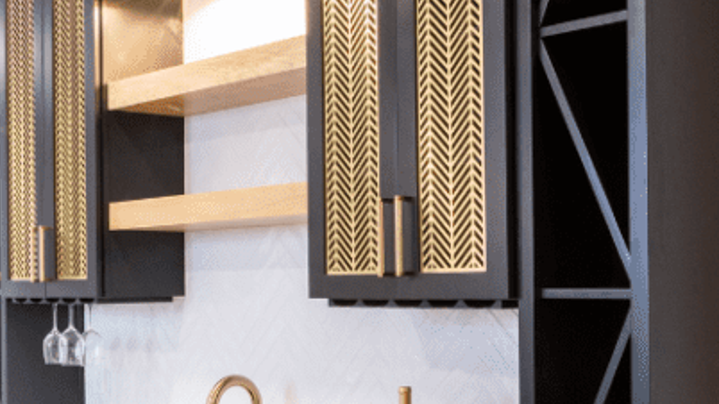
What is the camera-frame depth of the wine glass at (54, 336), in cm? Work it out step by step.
Opposite edges: (54, 302), (54, 365)
Physical size across the view: about 19.8 cm
Apparent size = 365 - 302 = 63 px
Focal length: about 1180 px
Depth = focal length * physical size / apparent size = 1180 * 19.8 / 63 = 370.9 cm
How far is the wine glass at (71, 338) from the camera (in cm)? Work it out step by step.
Opposite edges: (71, 303), (71, 365)
Physical size across the view: about 19.6 cm
Apparent size = 365 - 303 = 62 px
Depth = focal length * physical size / apparent size = 1180 * 19.6 / 62 = 373.0 cm
